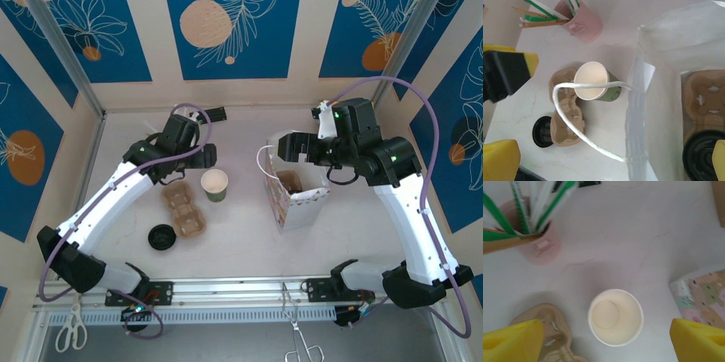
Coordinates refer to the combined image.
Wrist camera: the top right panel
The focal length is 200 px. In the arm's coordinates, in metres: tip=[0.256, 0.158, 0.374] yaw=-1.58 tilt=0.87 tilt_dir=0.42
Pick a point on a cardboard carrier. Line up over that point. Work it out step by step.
Cardboard carrier: pixel (714, 96)
Where the gripper would land: (684, 143)
Offset right in the image ≈ 0.052 m
Offset up in the image ≈ 0.092 m
Image right, in the arm's axes = (cos(yaw), sin(yaw)) = (cos(-1.58), sin(-1.58)) = (-0.009, -1.000)
Image up, in the arm's axes = (-sin(yaw), cos(yaw)) = (1.000, -0.009)
Move = offset right * image right + offset up * image up = 0.052 * (-0.009, -1.000) + 0.092 * (1.000, -0.009) = (0.092, -0.053) m
New position = tip + move = (0.256, 0.158) + (0.092, -0.053) = (0.348, 0.105) m
Distance to move = sqrt(0.092^2 + (-0.053)^2) = 0.106 m
Lined up before the move (within 0.02 m)? 0.106 >= 0.02, so no
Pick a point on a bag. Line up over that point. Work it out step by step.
Bag: pixel (689, 45)
Where the gripper would land: (684, 143)
Offset right in the image ≈ 0.028 m
Offset up in the image ≈ 0.126 m
Image right, in the arm's axes = (cos(yaw), sin(yaw)) = (cos(-1.58), sin(-1.58)) = (-0.009, -1.000)
Image up, in the arm's axes = (-sin(yaw), cos(yaw)) = (1.000, -0.009)
Move = offset right * image right + offset up * image up = 0.028 * (-0.009, -1.000) + 0.126 * (1.000, -0.009) = (0.126, -0.029) m
New position = tip + move = (0.256, 0.158) + (0.126, -0.029) = (0.382, 0.129) m
Distance to move = sqrt(0.126^2 + (-0.029)^2) = 0.129 m
Lined up before the move (within 0.02 m)? 0.129 >= 0.02, so no
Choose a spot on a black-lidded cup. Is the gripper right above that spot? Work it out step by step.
Black-lidded cup: pixel (701, 162)
Where the gripper would land: (684, 143)
Offset right in the image ≈ 0.021 m
Offset up in the image ≈ -0.026 m
Image right, in the arm's axes = (cos(yaw), sin(yaw)) = (cos(-1.58), sin(-1.58)) = (-0.009, -1.000)
Image up, in the arm's axes = (-sin(yaw), cos(yaw)) = (1.000, -0.009)
Move = offset right * image right + offset up * image up = 0.021 * (-0.009, -1.000) + (-0.026) * (1.000, -0.009) = (-0.026, -0.021) m
New position = tip + move = (0.256, 0.158) + (-0.026, -0.021) = (0.230, 0.137) m
Distance to move = sqrt((-0.026)^2 + (-0.021)^2) = 0.033 m
Lined up (within 0.02 m)? 0.033 >= 0.02, so no
